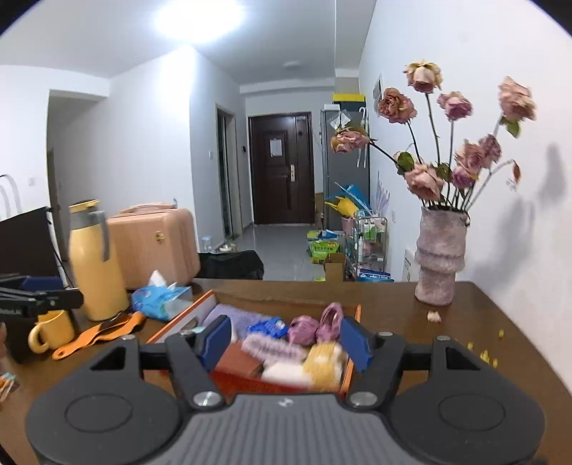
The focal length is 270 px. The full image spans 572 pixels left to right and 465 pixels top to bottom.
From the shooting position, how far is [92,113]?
261.9cm

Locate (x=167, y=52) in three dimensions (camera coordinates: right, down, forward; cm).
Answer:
(-145.6, -250.3, 225.6)

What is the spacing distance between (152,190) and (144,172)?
25.5cm

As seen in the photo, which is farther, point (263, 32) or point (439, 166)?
point (263, 32)

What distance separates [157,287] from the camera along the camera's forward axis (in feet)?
2.012

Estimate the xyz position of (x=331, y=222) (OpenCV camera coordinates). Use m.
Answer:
(0.551, -0.450, 3.255)

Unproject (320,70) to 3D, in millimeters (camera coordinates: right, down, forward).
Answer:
(524, -2952, 3394)

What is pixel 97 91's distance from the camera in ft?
7.652

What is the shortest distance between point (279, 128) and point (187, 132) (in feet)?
7.667

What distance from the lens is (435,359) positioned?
7.0 centimetres

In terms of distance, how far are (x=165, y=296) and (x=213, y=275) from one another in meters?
0.847

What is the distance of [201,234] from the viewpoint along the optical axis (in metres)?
3.101

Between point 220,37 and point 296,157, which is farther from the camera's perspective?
point 296,157

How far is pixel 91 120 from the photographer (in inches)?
104.50

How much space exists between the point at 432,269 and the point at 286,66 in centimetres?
400.1

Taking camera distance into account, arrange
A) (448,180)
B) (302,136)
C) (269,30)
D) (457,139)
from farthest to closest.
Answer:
(302,136) → (269,30) → (457,139) → (448,180)

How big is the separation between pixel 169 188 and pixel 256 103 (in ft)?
8.845

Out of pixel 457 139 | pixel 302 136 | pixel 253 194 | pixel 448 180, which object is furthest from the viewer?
pixel 253 194

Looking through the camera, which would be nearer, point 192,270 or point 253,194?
point 192,270

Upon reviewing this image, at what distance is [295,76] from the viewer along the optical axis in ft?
12.222

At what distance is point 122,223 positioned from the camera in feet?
2.173

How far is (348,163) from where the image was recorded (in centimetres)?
293.0

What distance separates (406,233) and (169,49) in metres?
3.231
